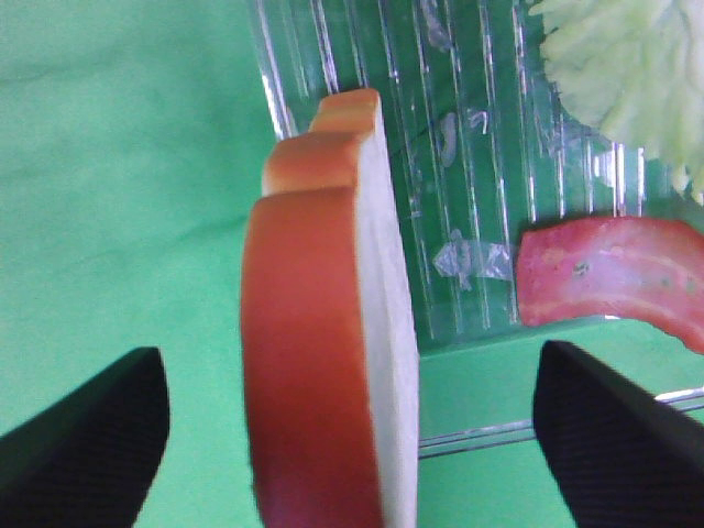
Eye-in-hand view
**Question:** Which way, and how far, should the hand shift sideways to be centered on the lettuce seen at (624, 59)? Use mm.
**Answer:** 92 millimetres right.

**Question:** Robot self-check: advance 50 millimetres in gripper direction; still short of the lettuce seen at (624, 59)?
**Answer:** yes

